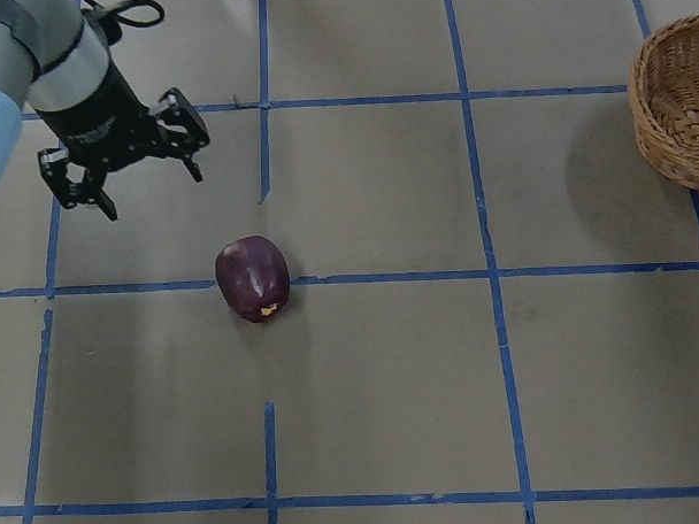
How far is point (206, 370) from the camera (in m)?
0.846
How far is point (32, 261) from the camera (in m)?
0.909
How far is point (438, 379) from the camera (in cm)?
83.0
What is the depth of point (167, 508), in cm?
79.0
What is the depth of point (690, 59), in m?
0.944
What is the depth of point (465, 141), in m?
0.945
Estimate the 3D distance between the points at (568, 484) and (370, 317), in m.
0.254
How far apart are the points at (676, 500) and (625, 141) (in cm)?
41.1
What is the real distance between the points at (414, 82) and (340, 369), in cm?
38.4
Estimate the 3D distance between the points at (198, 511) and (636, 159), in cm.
62.8
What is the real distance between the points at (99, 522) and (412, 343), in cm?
36.6
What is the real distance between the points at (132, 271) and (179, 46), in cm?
32.4
